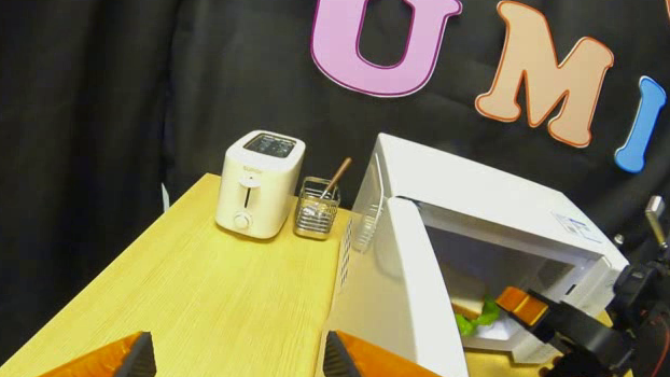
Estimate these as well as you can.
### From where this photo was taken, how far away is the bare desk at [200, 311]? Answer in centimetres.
40.4

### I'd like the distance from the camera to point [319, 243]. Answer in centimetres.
65.4

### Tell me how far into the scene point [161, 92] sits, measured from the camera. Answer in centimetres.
69.6

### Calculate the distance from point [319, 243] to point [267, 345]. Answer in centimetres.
28.7

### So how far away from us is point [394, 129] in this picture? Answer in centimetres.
77.0

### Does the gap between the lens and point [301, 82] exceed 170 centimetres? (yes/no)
No

